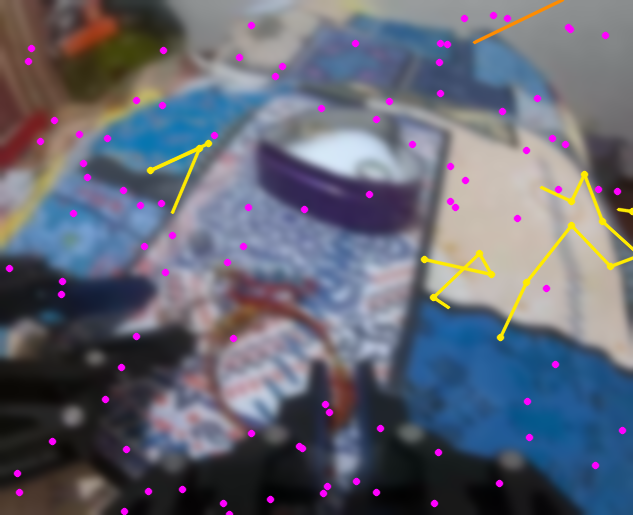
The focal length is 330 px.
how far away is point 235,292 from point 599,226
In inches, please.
11.3 inches
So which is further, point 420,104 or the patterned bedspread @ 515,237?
Point 420,104
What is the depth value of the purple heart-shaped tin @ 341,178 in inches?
6.4 inches
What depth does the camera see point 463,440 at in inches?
3.5 inches
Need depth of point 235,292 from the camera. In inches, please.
6.0 inches
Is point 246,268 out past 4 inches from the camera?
Yes
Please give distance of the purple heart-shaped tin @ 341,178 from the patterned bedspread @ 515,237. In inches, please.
4.9 inches
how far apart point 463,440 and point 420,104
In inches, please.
12.2 inches
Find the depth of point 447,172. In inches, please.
9.0 inches
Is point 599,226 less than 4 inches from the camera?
No
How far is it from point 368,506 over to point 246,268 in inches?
4.8 inches
